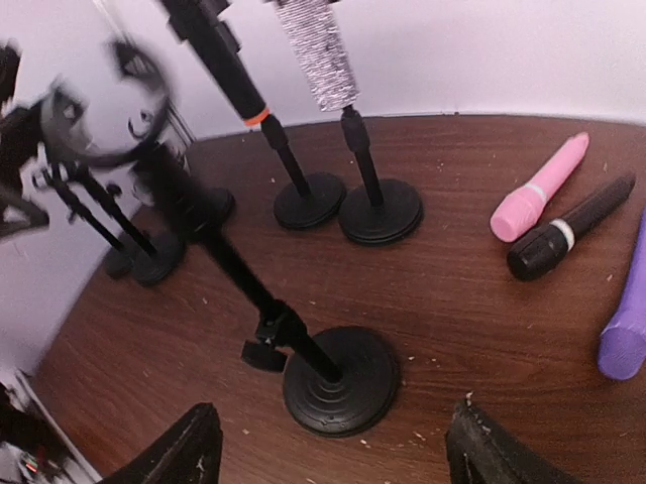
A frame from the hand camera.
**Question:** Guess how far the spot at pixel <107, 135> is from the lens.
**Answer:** 64.8cm

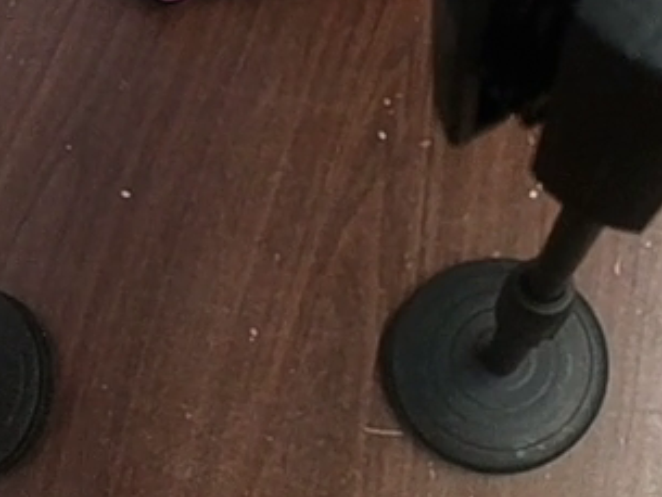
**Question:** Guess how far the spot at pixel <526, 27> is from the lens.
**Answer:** 6.6cm

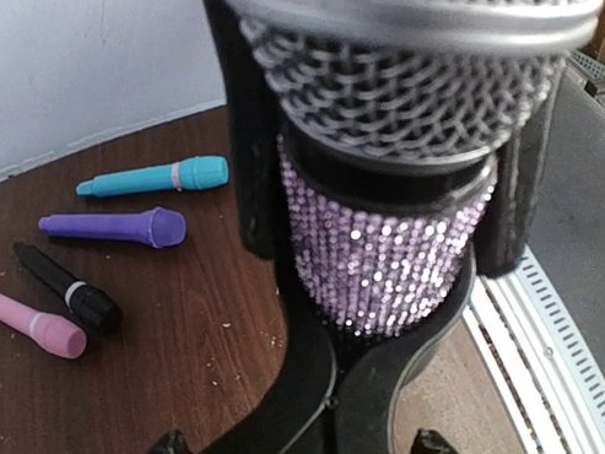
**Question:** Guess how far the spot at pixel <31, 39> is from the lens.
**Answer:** 51.8cm

